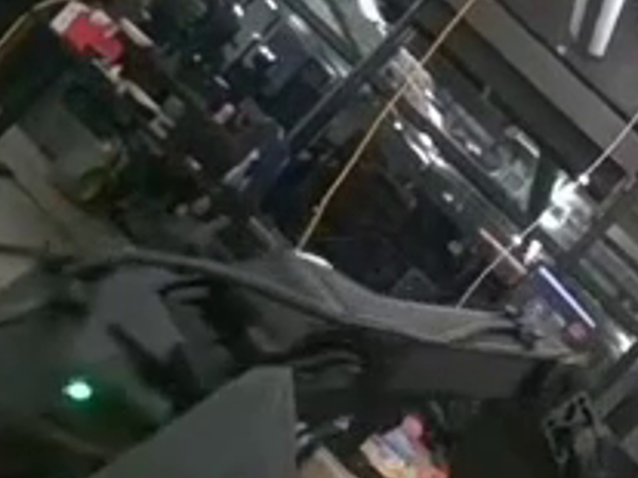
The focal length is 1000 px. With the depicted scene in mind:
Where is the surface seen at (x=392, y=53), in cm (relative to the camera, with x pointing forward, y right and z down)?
(454.2, 34.4, -84.2)

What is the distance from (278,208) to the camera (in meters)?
4.557

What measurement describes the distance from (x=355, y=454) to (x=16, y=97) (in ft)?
11.159

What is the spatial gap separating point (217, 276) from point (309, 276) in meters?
0.046

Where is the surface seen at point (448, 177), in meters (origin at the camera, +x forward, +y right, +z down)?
(4.493, 0.592, -0.279)

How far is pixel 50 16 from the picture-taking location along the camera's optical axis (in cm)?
482.4

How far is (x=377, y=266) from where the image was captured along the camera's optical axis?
4509mm

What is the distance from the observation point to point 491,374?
541 millimetres

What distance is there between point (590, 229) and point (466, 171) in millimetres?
614

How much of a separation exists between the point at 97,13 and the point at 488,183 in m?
1.935

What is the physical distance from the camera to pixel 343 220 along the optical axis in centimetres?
453.0

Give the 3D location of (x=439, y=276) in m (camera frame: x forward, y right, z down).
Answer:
(4.476, 0.548, 0.166)

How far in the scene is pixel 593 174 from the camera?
442.8 centimetres

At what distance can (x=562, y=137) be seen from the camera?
4448mm

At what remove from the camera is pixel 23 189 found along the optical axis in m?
5.043

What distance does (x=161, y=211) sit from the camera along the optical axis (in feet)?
16.325
